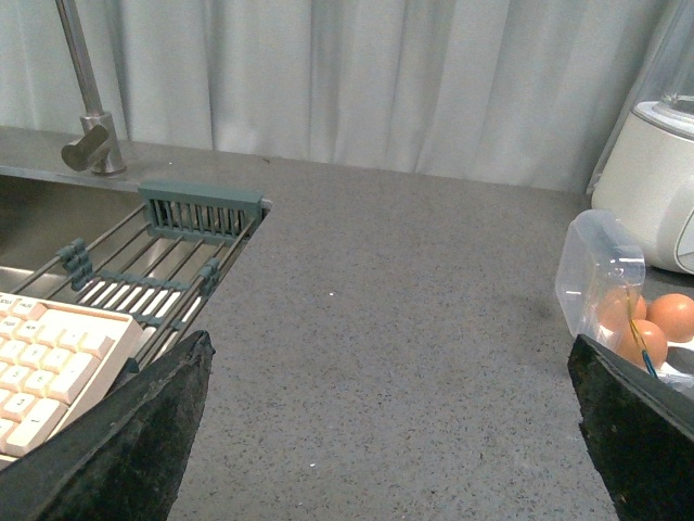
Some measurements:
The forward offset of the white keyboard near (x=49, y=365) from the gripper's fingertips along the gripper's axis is 15.2 centimeters.
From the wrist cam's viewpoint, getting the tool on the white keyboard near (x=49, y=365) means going down.
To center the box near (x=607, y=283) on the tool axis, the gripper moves 17.7 centimeters to the right and 9.8 centimeters down.
